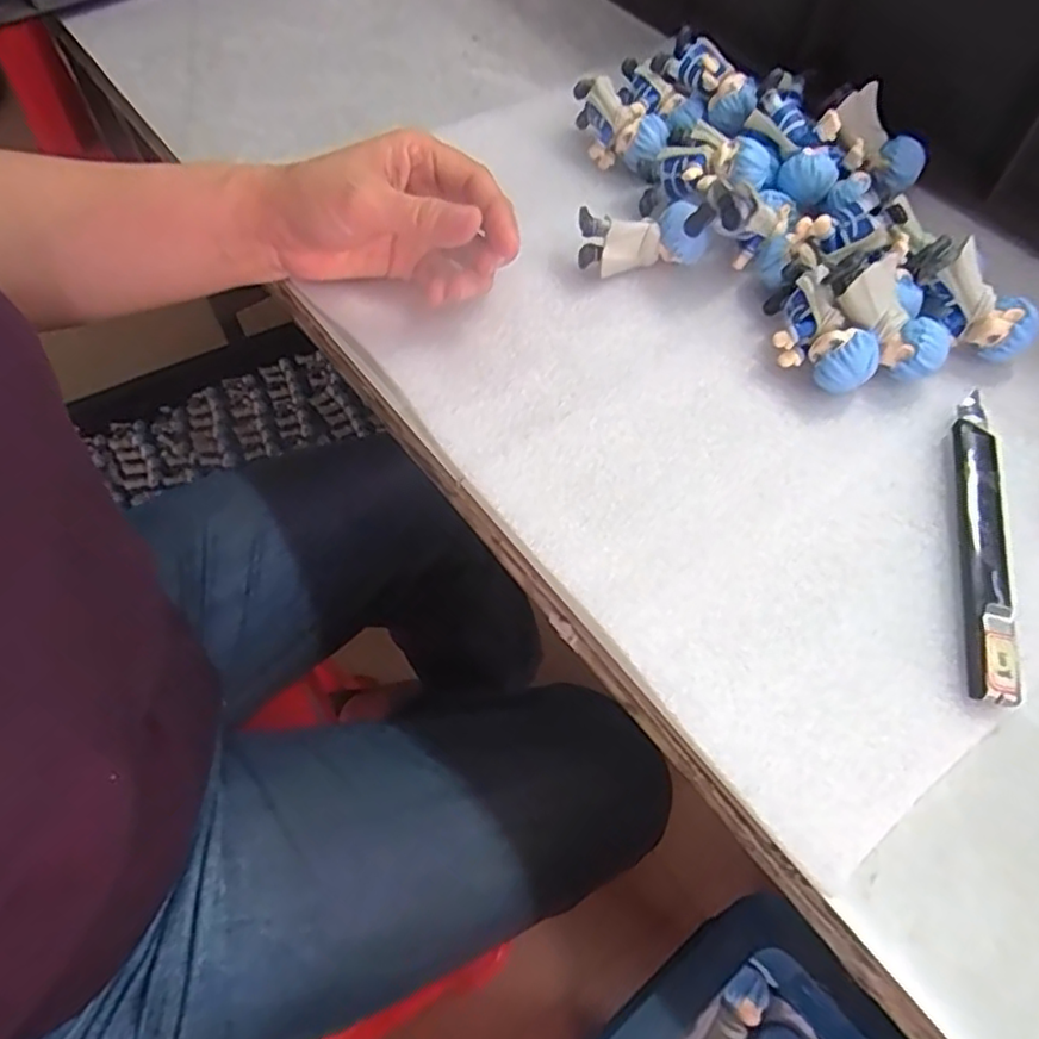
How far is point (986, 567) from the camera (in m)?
0.286
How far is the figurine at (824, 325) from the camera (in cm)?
33.3
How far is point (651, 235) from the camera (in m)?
0.353
